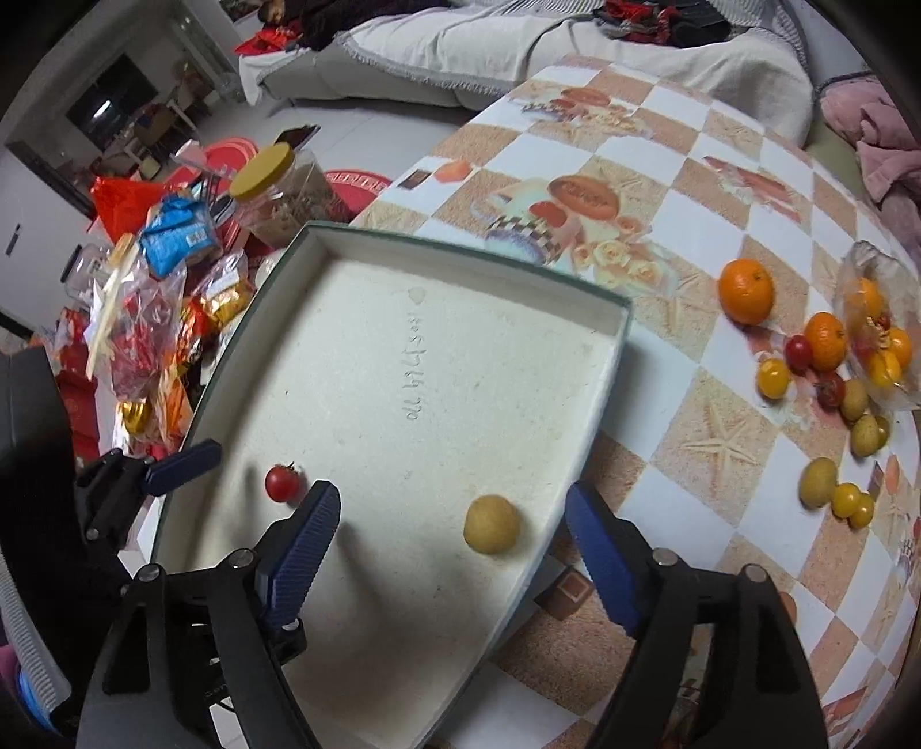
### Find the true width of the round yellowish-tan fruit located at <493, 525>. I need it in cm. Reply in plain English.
Width-wise, the round yellowish-tan fruit located at <493, 525> comes in at 2.6 centimeters.

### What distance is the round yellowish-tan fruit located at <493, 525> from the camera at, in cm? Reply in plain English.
From where the picture was taken, the round yellowish-tan fruit located at <493, 525> is about 14.2 centimeters away.

